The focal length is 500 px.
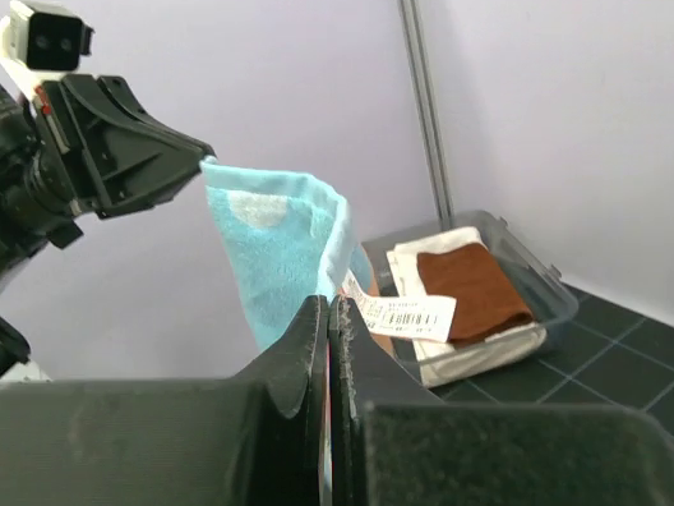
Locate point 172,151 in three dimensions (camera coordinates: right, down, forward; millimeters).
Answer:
(-109, -68, 331)

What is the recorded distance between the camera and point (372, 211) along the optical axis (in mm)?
1087

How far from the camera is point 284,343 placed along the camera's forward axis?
0.337 ft

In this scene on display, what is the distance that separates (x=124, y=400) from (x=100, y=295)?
917mm

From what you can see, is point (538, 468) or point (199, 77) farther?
point (199, 77)

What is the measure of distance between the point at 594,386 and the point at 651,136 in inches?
14.41

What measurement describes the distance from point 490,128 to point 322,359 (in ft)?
3.081

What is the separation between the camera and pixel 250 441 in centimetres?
3.8

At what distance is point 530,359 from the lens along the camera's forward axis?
799 millimetres

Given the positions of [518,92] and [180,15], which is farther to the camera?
[518,92]

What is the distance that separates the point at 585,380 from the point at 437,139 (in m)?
0.577

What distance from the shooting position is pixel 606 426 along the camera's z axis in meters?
0.033

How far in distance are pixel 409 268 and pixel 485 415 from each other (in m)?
1.025

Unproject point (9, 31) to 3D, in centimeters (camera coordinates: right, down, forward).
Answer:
(-22.8, -15.4, 34.3)

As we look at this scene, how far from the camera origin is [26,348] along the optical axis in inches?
23.43

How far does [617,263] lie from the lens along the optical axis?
84.0 centimetres

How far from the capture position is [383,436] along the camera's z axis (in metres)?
0.033

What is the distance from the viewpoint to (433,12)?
3.070ft

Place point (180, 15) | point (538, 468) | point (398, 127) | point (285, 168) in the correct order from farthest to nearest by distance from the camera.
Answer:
point (398, 127), point (285, 168), point (180, 15), point (538, 468)

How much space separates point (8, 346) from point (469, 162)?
859mm

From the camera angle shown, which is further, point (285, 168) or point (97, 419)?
point (285, 168)

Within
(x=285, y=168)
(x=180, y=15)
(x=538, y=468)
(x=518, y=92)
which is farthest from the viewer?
(x=285, y=168)

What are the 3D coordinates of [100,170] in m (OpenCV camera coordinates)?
(-0.161, -0.056, 0.339)
